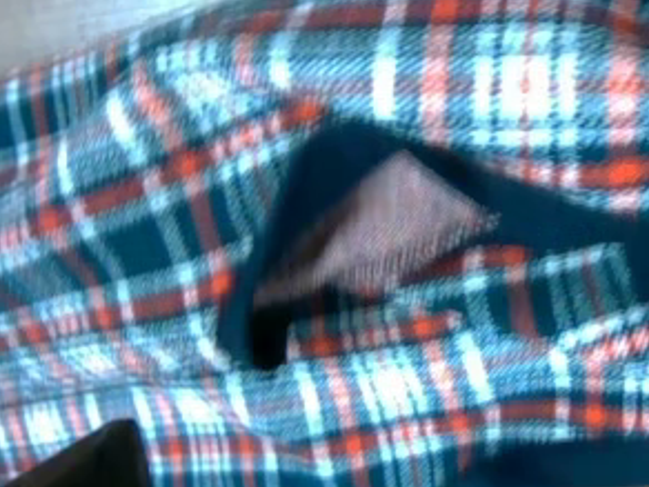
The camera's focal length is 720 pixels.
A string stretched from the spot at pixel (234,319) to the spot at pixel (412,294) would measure 5.5 cm.
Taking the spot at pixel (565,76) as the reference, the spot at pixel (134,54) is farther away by 10.5 cm.
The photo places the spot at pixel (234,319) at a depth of 22.8 cm.
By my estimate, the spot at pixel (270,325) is 25.3 cm from the camera.
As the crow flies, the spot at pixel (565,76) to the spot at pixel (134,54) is 16.3 cm.
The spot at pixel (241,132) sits 21.0 cm from the camera.
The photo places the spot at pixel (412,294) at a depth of 21.2 cm.
